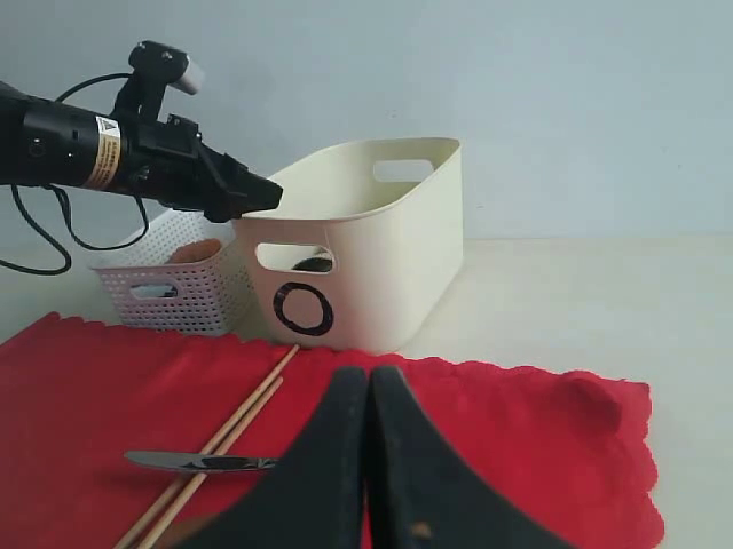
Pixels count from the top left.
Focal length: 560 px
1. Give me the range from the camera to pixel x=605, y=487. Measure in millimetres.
316
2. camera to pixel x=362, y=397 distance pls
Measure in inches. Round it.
4
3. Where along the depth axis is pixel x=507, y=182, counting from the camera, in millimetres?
650
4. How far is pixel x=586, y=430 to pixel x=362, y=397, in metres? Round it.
0.30
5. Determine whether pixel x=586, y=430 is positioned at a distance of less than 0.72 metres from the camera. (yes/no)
yes
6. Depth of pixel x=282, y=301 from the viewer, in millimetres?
479
